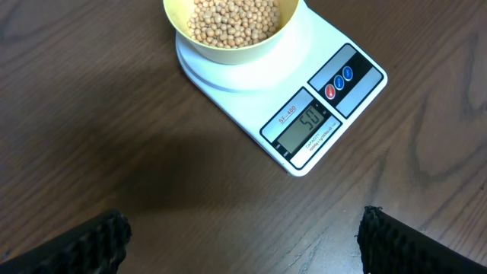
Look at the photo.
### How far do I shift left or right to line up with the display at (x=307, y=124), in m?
Right 0.061 m.

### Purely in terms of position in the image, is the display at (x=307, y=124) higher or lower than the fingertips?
Higher.

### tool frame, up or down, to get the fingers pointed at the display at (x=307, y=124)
Down.

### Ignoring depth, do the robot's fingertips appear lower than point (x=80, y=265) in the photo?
No.

